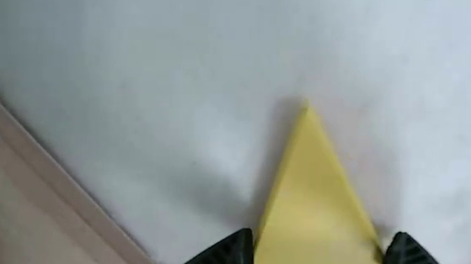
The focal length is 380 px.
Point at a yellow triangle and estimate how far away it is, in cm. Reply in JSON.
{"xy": [318, 207], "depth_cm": 11.4}
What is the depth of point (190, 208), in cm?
12.8
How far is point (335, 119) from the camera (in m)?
0.107
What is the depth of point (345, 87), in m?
0.102
